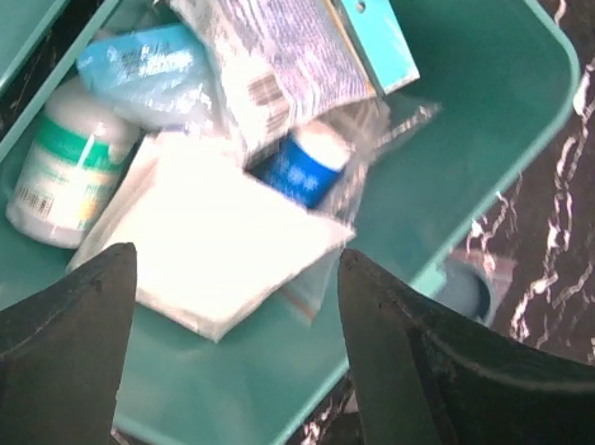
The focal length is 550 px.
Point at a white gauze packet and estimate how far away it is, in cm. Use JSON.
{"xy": [220, 232], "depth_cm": 24.5}
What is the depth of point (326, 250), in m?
0.249
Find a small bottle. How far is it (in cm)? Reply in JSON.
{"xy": [85, 140], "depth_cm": 24.3}
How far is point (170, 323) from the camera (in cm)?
27.4
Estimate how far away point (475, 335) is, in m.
0.086
